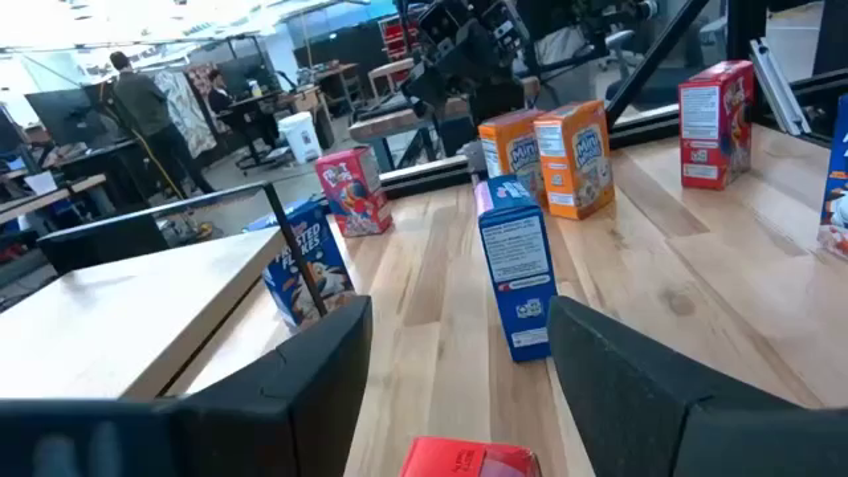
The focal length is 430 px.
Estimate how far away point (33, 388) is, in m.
0.186
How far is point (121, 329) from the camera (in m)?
0.217
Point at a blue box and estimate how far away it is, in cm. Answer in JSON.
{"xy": [510, 219], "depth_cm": 27.4}
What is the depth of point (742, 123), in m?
0.472
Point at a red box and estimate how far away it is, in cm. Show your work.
Pixel: (717, 93)
Opposite edges: (716, 65), (716, 188)
Span in pixels = 188 - 65 = 123 px
True span: about 13.3 cm
Depth = focal length * true span / span in pixels = 430 * 13.3 / 123 = 46.5 cm
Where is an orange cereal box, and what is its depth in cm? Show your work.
Pixel: (573, 137)
Opposite edges: (567, 105), (584, 218)
Span in pixels = sqrt((584 - 567)^2 + (218 - 105)^2) = 114 px
True span: about 13.0 cm
Depth = focal length * true span / span in pixels = 430 * 13.0 / 114 = 49.0 cm
